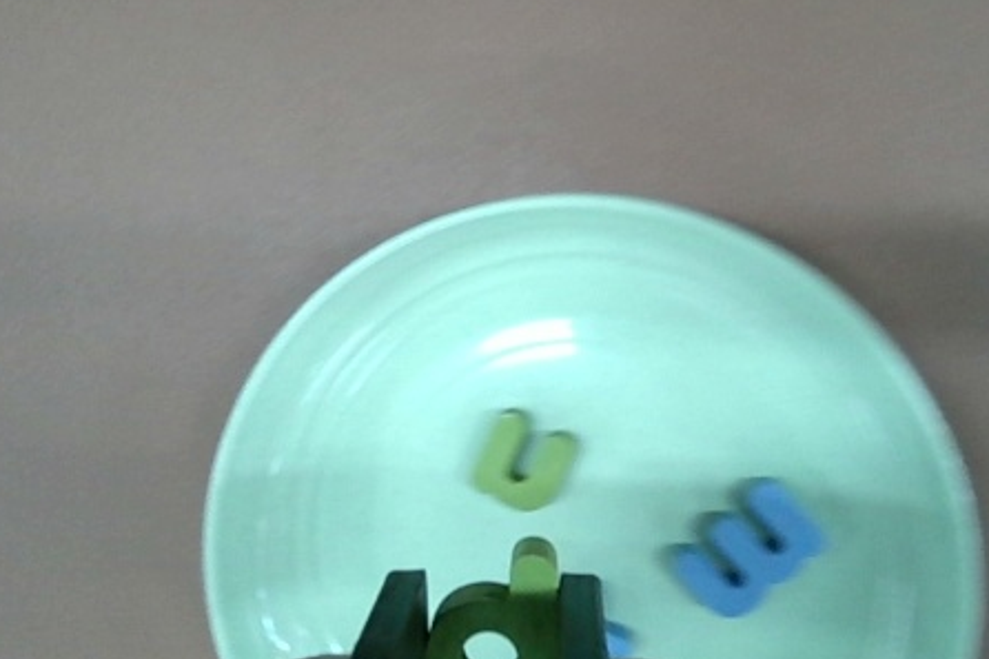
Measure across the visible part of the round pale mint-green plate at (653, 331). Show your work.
Actual span ≈ 19.0 cm
Edges: (226, 429), (972, 507)
Apparent span = √((972 - 226)² + (507 - 429)²) = 750 px
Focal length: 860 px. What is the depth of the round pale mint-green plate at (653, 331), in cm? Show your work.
Depth = focal length × actual span / apparent span = 860 × 19.0 / 750 = 21.8 cm
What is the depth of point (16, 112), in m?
0.259
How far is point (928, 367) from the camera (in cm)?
22.8
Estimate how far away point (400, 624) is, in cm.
13.9
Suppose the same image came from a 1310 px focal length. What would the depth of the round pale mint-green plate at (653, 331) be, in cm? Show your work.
Depth = focal length × actual span / apparent span = 1310 × 19.0 / 750 = 33.2 cm
